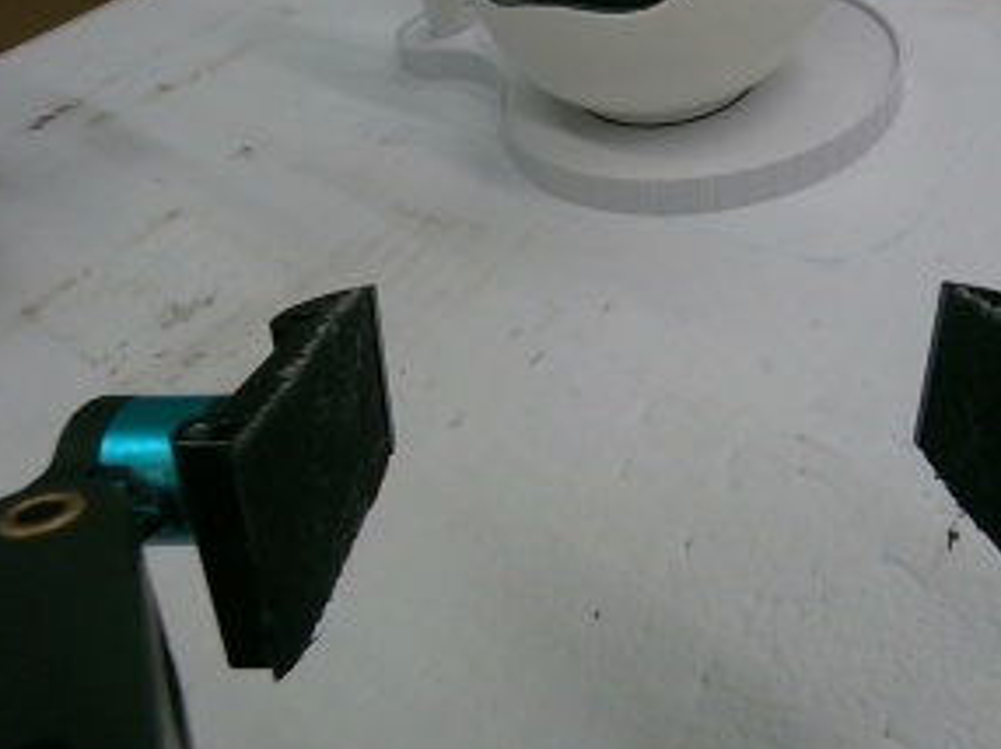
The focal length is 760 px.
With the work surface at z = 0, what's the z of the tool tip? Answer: 0.078 meters.
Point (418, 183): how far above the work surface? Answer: 0.000 meters.
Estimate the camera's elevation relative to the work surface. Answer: 0.166 meters.
